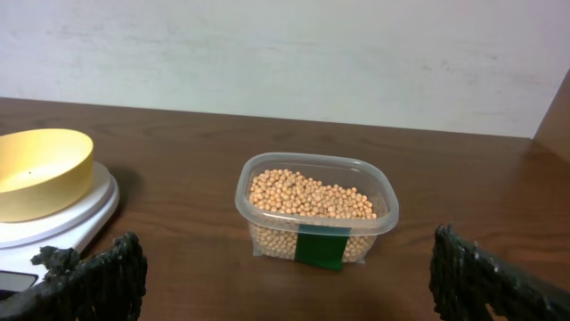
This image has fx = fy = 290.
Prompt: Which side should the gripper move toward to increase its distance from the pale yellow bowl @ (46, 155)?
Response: right

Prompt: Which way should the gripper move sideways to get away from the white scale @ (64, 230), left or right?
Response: right

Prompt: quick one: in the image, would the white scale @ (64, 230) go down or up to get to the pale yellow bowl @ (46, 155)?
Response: up

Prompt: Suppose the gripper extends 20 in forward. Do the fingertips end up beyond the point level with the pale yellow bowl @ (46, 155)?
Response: yes

